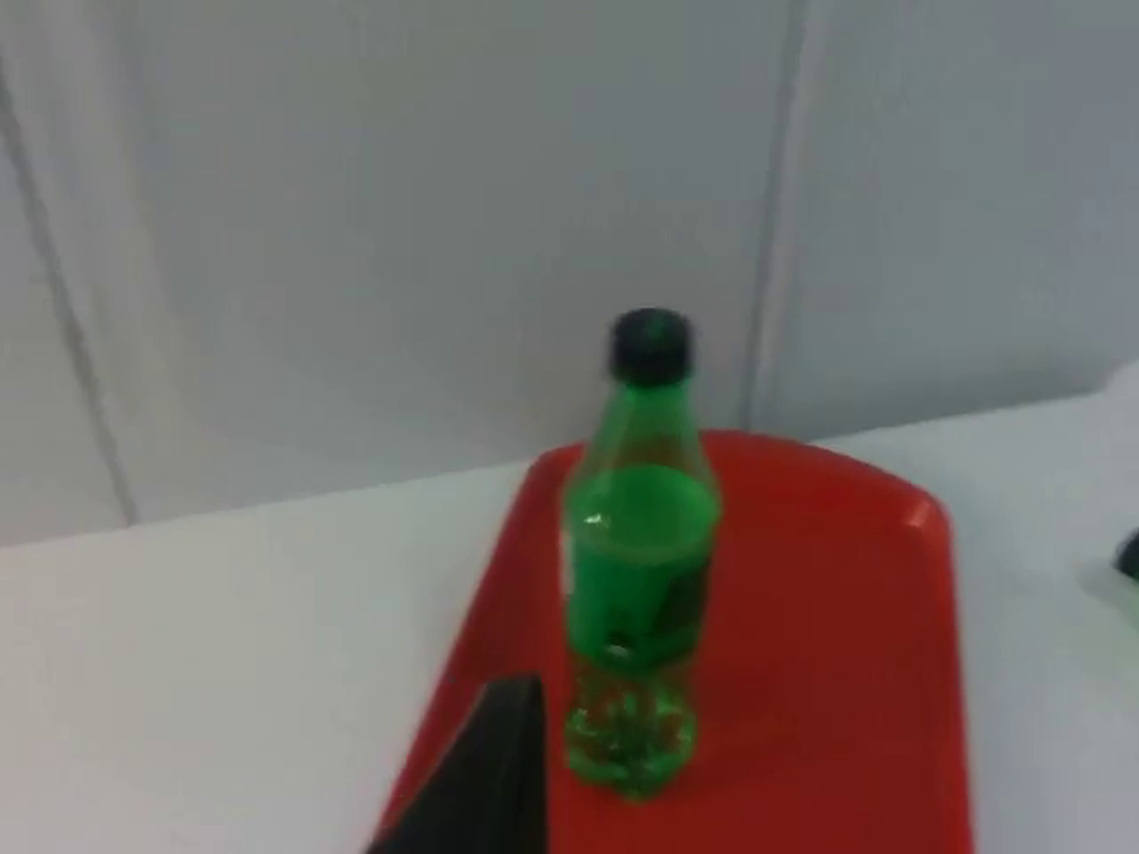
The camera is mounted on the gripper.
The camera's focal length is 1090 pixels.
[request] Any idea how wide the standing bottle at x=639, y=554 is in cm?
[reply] 5.8cm
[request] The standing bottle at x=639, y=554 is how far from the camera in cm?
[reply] 40.9cm
